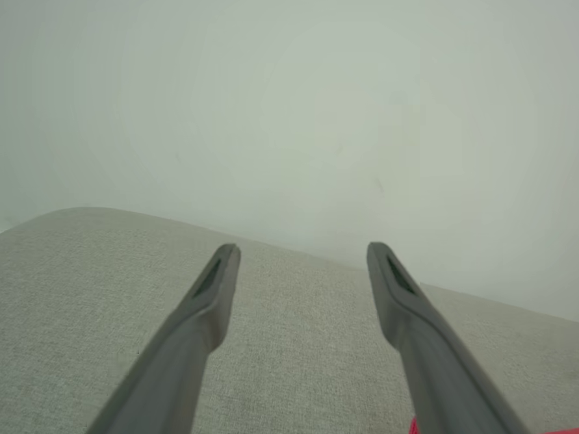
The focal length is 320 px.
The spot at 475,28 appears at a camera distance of 569 mm.
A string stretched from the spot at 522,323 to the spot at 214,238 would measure 440 mm.
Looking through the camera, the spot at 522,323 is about 416 mm away.
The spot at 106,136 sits 667 mm from the camera.
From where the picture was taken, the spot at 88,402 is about 193 mm away.
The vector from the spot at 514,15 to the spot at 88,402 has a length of 811 mm.
